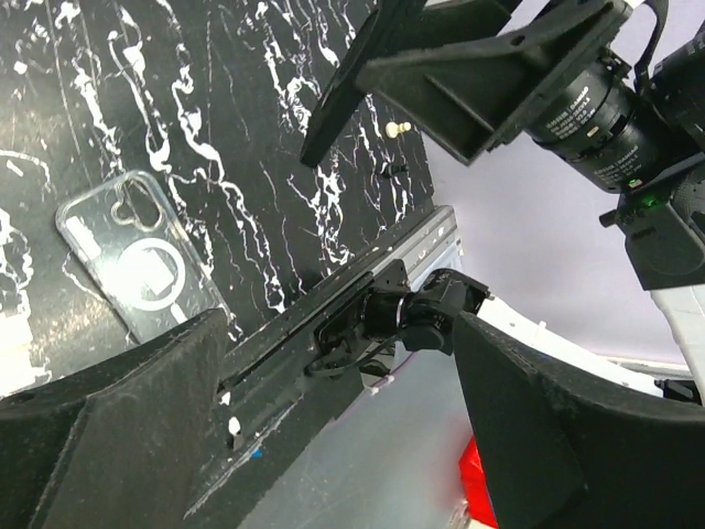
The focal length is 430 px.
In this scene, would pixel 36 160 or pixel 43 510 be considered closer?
pixel 43 510

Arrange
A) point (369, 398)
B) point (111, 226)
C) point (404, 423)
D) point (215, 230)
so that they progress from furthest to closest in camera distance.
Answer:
point (404, 423) → point (369, 398) → point (215, 230) → point (111, 226)

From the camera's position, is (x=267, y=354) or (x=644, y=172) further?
(x=267, y=354)

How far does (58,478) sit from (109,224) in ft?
0.946

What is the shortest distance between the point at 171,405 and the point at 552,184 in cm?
64.7

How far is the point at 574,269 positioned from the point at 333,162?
1.398 feet

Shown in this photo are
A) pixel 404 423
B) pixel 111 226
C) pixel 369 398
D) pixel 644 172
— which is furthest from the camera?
pixel 404 423

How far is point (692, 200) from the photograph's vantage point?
10.50 inches

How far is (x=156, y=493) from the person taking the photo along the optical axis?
97 mm

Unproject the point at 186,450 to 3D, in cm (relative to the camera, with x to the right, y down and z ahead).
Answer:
(-4.2, 4.9, 11.5)

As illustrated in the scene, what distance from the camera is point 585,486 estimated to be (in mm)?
70

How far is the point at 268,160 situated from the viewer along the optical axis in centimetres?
43.2

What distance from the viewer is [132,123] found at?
327 mm

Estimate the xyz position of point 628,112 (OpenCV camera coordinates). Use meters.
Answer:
(0.167, -0.091, 0.251)

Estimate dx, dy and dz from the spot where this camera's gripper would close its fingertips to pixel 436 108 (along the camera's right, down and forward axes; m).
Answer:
(0.052, -0.104, 0.083)

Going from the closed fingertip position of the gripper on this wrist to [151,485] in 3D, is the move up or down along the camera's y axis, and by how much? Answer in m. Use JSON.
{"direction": "down", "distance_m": 0.030}

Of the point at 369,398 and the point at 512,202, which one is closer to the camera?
the point at 369,398

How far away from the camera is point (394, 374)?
2.009 ft

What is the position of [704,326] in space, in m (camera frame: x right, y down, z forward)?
(0.268, 0.044, 0.318)

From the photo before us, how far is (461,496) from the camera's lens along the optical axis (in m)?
0.794

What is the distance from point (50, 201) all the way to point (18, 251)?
0.126 feet

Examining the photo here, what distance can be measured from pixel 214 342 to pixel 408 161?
1.818ft

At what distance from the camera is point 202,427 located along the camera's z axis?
0.128 m

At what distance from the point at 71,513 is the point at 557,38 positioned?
0.246 m

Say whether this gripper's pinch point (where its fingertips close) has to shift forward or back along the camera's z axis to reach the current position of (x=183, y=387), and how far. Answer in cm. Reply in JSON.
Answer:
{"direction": "back", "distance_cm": 3.8}

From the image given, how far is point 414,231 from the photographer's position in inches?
26.08

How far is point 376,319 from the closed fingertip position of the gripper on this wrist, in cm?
37.7
